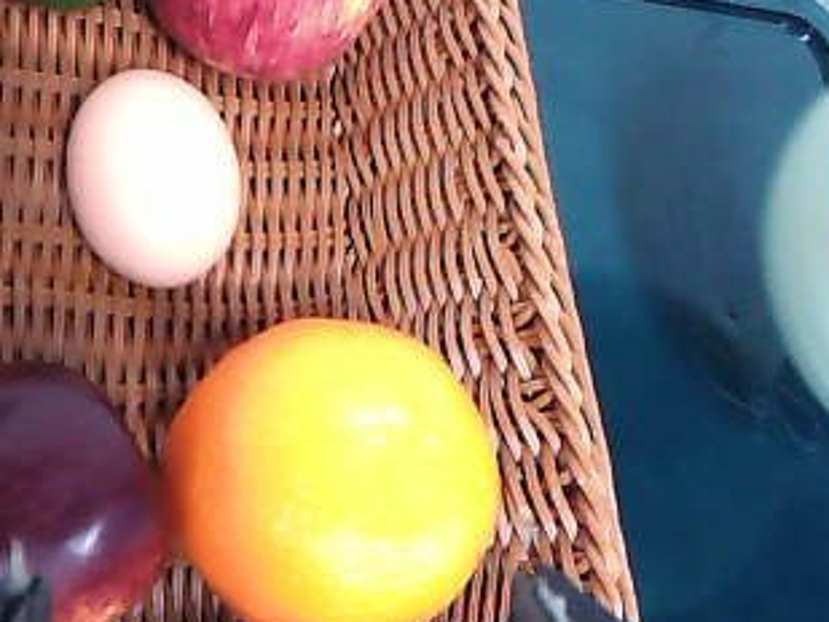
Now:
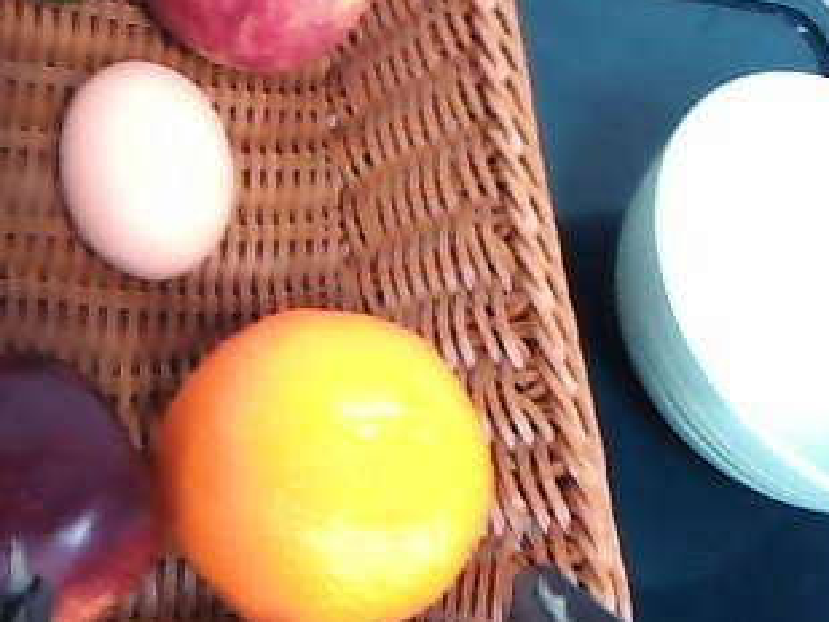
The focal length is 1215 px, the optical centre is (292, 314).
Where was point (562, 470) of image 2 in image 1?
[568, 479]
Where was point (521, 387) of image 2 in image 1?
[528, 396]
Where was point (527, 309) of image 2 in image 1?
[533, 318]
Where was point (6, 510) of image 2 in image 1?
[15, 519]
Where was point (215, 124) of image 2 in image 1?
[222, 132]
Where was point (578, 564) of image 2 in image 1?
[585, 573]
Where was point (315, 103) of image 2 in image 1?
[320, 111]
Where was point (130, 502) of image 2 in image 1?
[138, 511]
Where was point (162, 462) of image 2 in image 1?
[170, 471]
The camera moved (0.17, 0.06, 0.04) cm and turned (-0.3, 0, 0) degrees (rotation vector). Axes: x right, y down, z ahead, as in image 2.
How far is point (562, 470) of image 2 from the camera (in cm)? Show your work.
Match in image 1: (568, 479)
Lens distortion: small
Without the rotation = (568, 479) rotated by (0.3, 0, 0) degrees = (568, 473)
Parallax in x = 568 − 562 = 6 px, too small to triangulate
Depth by eye ≈ 29.5 cm
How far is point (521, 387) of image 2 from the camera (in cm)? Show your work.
Match in image 1: (528, 396)
Lens distortion: small
Without the rotation = (528, 396) rotated by (0.3, 0, 0) degrees = (528, 390)
Parallax in x = 528 − 521 = 7 px, too small to triangulate
Depth by eye ≈ 30.7 cm
